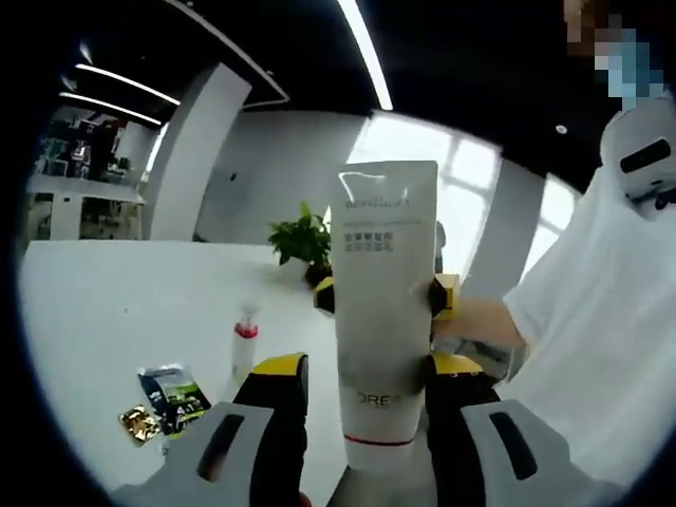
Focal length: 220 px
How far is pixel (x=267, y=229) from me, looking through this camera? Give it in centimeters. 265.2
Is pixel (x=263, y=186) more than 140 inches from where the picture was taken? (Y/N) N
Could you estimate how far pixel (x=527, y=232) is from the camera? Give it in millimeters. 1895
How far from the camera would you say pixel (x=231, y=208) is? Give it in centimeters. 276.6
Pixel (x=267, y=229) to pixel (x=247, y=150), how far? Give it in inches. 52.2
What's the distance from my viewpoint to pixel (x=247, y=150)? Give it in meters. 2.716
